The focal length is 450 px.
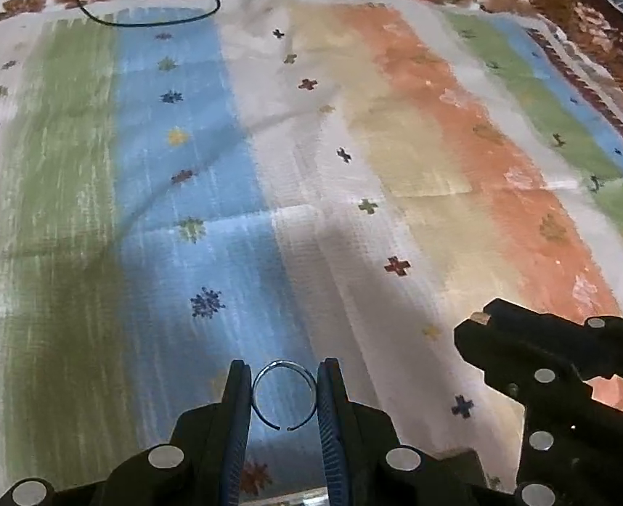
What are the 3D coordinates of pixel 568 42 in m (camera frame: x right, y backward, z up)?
(0.559, -0.771, 0.454)

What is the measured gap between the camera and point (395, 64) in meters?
0.520

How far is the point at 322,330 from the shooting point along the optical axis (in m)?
0.290

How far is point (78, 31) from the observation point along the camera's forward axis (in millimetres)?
458

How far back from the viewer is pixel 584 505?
0.076m

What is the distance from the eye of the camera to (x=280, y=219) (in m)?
0.335

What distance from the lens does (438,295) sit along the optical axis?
320mm

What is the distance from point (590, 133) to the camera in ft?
1.801

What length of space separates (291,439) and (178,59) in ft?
1.310

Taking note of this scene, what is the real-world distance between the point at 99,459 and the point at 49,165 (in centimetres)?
24.9

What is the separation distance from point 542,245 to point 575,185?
0.139 meters

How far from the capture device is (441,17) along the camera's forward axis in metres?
0.646

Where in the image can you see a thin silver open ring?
(284, 396)

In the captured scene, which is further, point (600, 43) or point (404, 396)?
point (600, 43)

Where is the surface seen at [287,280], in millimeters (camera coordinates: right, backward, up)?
(-16, -309, -19)

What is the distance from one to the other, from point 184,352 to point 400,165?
0.250 m

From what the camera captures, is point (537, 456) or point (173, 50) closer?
point (537, 456)

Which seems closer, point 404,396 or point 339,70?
point 404,396
